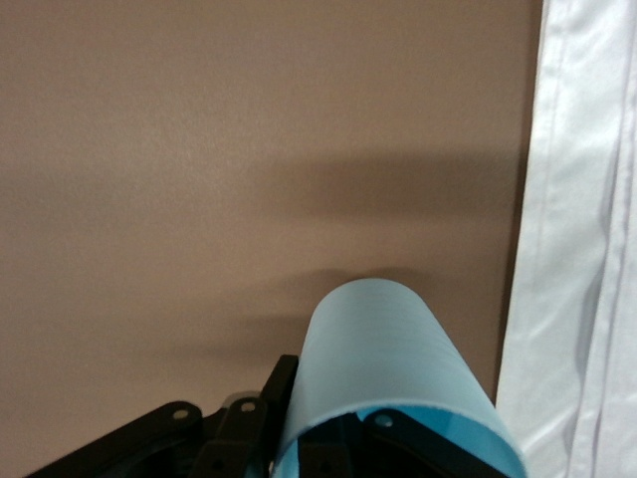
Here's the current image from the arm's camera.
Measured from the camera, the cloth at column 581, row 249 is 19.1 cm away.
Between the blue cup at column 382, row 349 and the spot at pixel column 474, row 253, the one that comes first in depth is the blue cup at column 382, row 349.
The spot at pixel column 401, row 283 sits 19.9 cm from the camera.
The scene depth at the spot at pixel column 105, row 431 is 21.8 cm.
From the viewpoint of this photo, the spot at pixel column 366, row 432 is 10.7 cm away.
Measured from the camera, the spot at pixel column 470, row 216 is 19.1 cm away.
The actual distance between the blue cup at column 382, row 349 and the cloth at column 581, row 249 is close to 13.1 cm.
